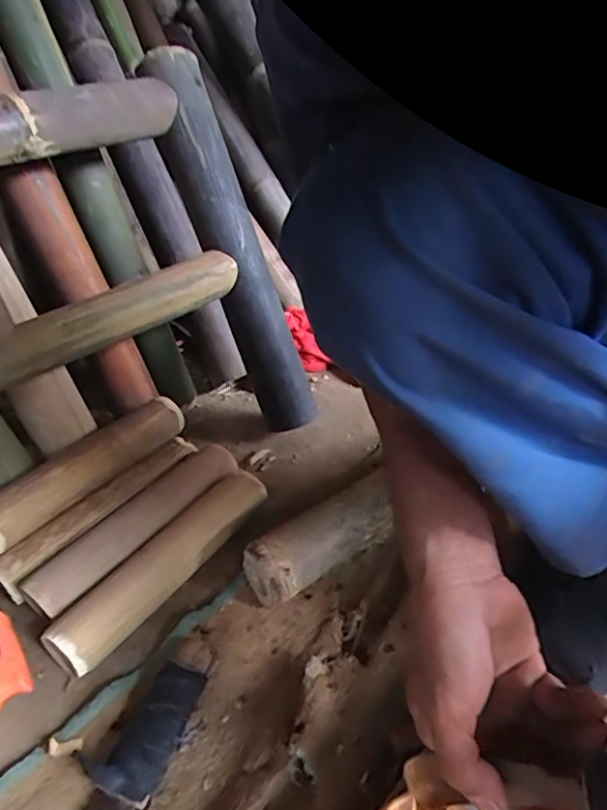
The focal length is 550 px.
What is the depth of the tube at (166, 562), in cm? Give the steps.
Opposite edges: (55, 661), (259, 481)
True size ≈ 29.2 cm
Size in pixels = √((259 − 55)² + (661 − 481)²) = 272 px
Distance from the camera = focal length × true size ÷ size in pixels = 550 × 29.2 ÷ 272 = 59.0 cm
